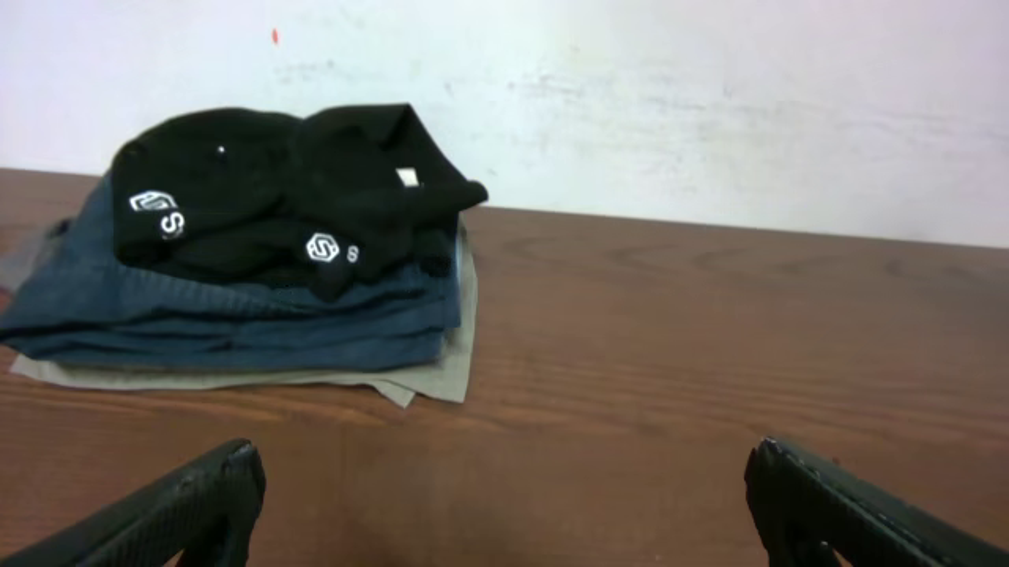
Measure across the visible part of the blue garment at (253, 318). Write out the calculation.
Real span ≈ 21.5 cm
Edges: (50, 262), (411, 363)
Span in pixels = √((411 − 50)² + (363 − 262)²) = 375 px
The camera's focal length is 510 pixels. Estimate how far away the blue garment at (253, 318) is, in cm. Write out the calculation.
Depth = focal length × real span / span in pixels = 510 × 21.5 / 375 = 29.2 cm
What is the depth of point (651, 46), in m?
0.527
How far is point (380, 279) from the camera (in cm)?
33.7
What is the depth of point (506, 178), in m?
0.599
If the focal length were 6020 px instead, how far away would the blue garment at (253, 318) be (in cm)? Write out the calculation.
Depth = focal length × real span / span in pixels = 6020 × 21.5 / 375 = 345.1 cm
